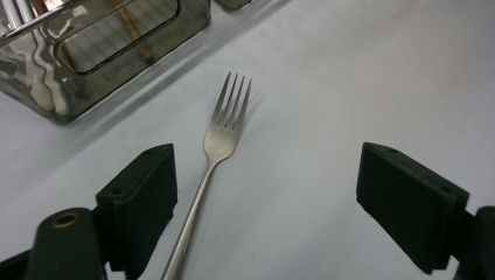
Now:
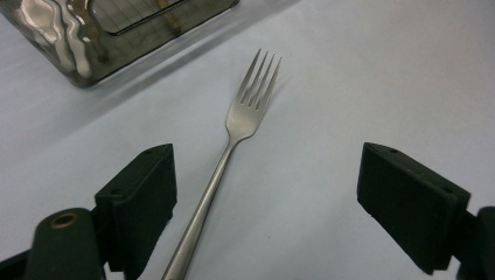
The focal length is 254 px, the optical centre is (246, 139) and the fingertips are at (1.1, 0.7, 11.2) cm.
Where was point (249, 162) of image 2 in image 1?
[229, 183]
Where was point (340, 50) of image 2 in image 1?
[312, 62]
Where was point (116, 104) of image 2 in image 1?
[96, 137]
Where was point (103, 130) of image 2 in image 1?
[84, 164]
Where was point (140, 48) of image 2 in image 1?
[116, 80]
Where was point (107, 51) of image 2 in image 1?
[84, 88]
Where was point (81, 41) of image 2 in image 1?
[56, 81]
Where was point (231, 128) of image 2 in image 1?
[209, 151]
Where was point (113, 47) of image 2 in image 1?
[89, 82]
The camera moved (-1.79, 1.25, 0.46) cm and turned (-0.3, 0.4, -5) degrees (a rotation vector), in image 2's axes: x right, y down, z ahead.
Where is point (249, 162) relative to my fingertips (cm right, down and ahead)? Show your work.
In image 1: (229, 183)
Lens distortion: small
Corrected for the turn = (229, 183) rotated by (0.3, -0.4, 5) degrees = (224, 180)
Parallax in x = 224 − 249 = -25 px
Pixels from centre = 224 − 246 = -22 px
Depth = (focal length × move right − pixels from centre × move ahead) / parallax = (254 × (-1.79) − (-22) × 0.46) / (-25) = (-454.66 − (-10.12)) / (-25) = -444.54 / (-25) = 17.8 cm
Right of the camera = (x − centre x) × depth / focal length = (249 − 246) × 17.8 / 254 = 0.2 cm
Down from the camera = (y − centre y) × depth / focal length = (162 − 139) × 17.8 / 254 = 1.6 cm
From the fingertips = (right, down, depth) − fingertips = (0.2, 1.6, 17.8) − (1.1, 0.7, 11.2) = (-0.9, 0.9, 6.6) cm
Is that point where the fingertips would close? no
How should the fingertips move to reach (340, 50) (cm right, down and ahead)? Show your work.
In image 1: (312, 62)
Lens distortion: small
Corrected for the turn = (312, 62) rotated by (0.3, -0.4, 5) degrees = (317, 67)
Parallax in x = 317 − 340 = -23 px
Pixels from centre = 317 − 246 = 71 px
Depth = (focal length × move right − pixels from centre × move ahead) / parallax = (254 × (-1.79) − 71 × 0.46) / (-23) = (-454.66 − 32.66) / (-23) = -487.32 / (-23) = 21.2 cm
Right of the camera = (x − centre x) × depth / focal length = (340 − 246) × 21.2 / 254 = 7.8 cm
Down from the camera = (y − centre y) × depth / focal length = (50 − 139) × 21.2 / 254 = -7.4 cm
From the fingertips = (right, down, depth) − fingertips = (7.8, -7.4, 21.2) − (1.1, 0.7, 11.2) = (6.7, -8.1, 10.0) cm
Is that point where the fingertips would close? no
